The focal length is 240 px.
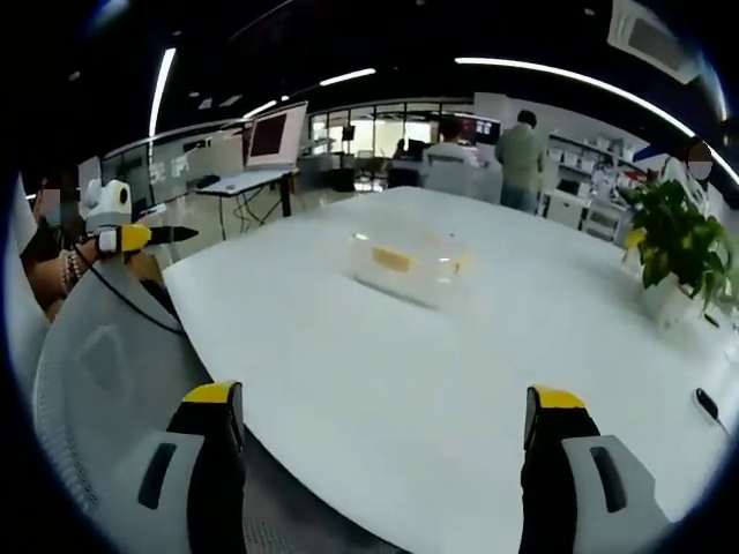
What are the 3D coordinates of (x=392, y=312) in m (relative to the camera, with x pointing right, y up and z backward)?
(0.019, -0.044, -0.342)

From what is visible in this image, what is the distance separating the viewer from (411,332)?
0.31 meters

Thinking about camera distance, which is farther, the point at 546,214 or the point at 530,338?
the point at 546,214

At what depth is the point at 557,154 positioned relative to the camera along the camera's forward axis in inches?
143.28

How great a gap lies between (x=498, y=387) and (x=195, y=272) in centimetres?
59.1

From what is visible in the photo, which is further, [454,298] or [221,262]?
[221,262]

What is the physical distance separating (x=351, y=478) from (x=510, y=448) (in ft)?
0.48

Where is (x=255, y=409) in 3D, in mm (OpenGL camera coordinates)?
(-123, -129, -199)

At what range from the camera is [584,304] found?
0.35 m

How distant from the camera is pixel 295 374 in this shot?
0.24 meters

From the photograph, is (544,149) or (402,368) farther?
(544,149)

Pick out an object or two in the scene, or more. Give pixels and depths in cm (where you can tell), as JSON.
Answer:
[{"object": "potted plant", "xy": [681, 248]}, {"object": "clear plastic food container", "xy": [409, 266]}, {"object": "white table", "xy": [381, 404], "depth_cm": 21.7}]

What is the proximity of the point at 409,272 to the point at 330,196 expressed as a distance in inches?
184.81

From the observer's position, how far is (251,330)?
0.30 m

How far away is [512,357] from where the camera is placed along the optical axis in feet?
0.86

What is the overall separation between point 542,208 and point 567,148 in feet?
10.08

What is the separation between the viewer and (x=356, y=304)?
0.36m

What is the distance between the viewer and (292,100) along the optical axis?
16.868 ft
